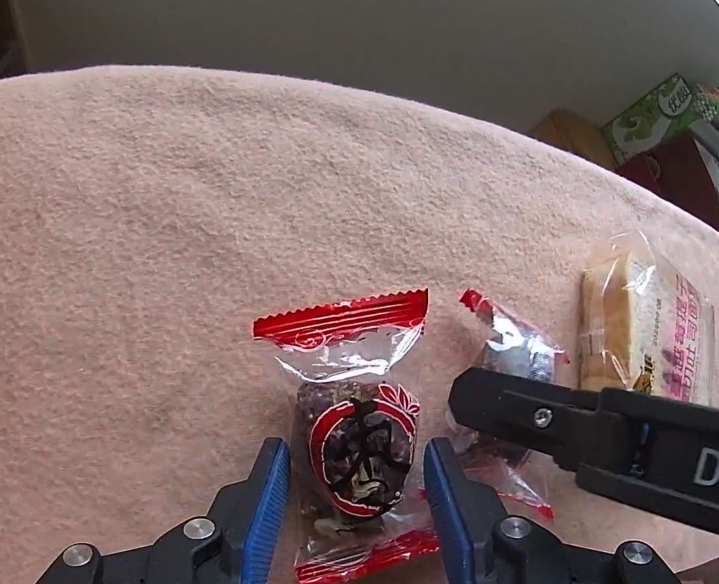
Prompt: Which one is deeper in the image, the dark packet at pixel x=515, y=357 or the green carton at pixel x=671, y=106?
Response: Between the green carton at pixel x=671, y=106 and the dark packet at pixel x=515, y=357, the object deeper in the scene is the green carton.

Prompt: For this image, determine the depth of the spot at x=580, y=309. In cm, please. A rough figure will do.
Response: The spot at x=580, y=309 is at a depth of 20 centimetres.

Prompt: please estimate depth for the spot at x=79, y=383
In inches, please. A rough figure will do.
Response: Seen from the camera, the spot at x=79, y=383 lies at a depth of 4 inches.

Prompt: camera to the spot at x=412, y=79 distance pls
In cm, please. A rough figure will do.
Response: From the lens, the spot at x=412, y=79 is about 67 centimetres away.

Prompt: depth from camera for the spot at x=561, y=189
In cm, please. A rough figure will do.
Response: Along the camera's viewing axis, the spot at x=561, y=189 is 22 centimetres out.

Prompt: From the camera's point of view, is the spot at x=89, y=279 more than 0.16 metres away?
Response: no

